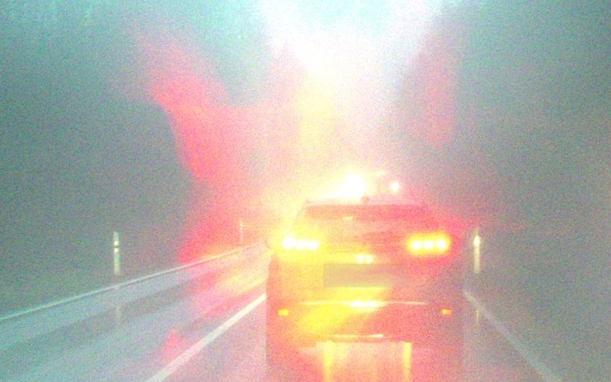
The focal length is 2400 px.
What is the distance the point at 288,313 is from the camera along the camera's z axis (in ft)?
65.7

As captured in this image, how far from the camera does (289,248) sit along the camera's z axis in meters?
20.1

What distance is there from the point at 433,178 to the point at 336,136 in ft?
2.89

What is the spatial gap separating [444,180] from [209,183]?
77.9 inches

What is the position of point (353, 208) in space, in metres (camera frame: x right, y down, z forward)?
(0.40, 0.15, 20.03)

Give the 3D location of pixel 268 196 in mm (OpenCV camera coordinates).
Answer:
(-305, 51, 20071)

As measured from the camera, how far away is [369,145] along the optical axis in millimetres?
20041

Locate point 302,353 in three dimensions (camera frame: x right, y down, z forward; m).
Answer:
(-0.03, 1.35, 20.06)

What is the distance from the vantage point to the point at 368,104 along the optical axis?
20100 millimetres

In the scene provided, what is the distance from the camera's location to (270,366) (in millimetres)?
20004

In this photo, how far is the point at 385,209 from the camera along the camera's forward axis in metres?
20.2

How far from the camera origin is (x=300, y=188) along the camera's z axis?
791 inches

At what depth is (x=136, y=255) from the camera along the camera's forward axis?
5459cm

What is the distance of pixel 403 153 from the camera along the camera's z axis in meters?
20.0

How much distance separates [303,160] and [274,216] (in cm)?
54

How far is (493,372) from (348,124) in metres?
2.39

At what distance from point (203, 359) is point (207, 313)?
2.36m

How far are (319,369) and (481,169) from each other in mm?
2144
